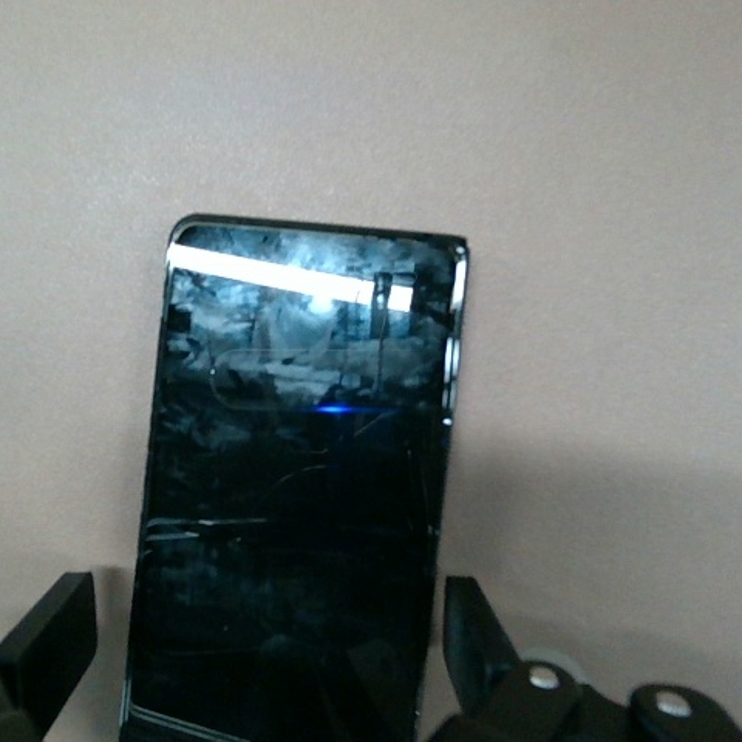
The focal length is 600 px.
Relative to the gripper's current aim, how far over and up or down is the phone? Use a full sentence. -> You point straight at the phone after moving 0.6 centimeters to the right and 3.4 centimeters up.
